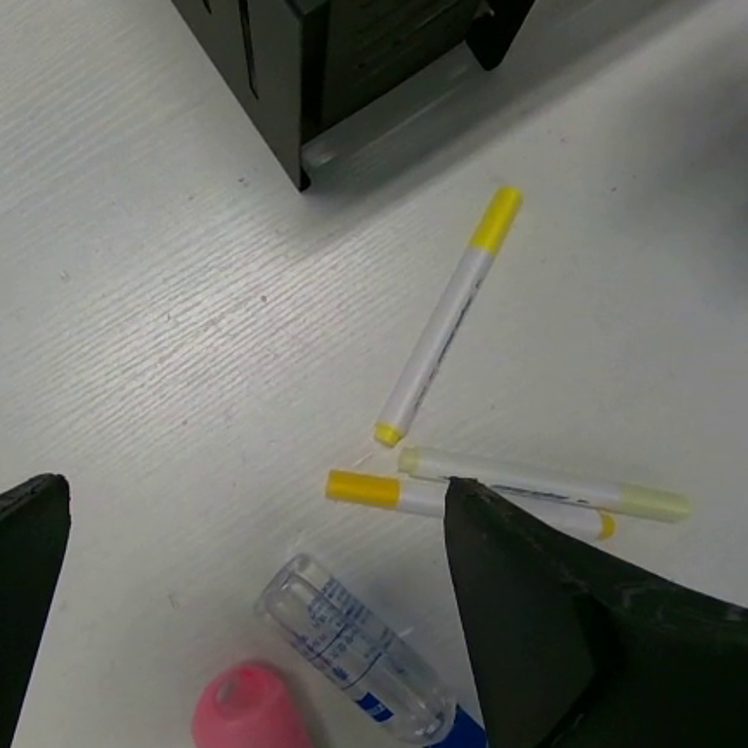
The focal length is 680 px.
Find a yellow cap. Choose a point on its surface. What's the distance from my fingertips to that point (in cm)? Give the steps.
Where the fingertips would meet: at (253, 492), depth ≈ 14.9 cm
Yellow cap: at (489, 236), depth ≈ 29.3 cm
Ahead = object depth - fingertip depth = 29.3 - 14.9 = 14.4 cm
Right of the fingertips ≈ 9.7 cm
Down from the fingertips ≈ -9.4 cm
Straight-line distance = sqrt(ahead^2 + right^2 + down^2) = sqrt(14.4^2 + 9.7^2 + (-9.4)^2) = 19.7 cm
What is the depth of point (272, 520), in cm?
29.8
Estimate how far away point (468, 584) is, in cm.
13.0
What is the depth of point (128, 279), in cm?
30.3
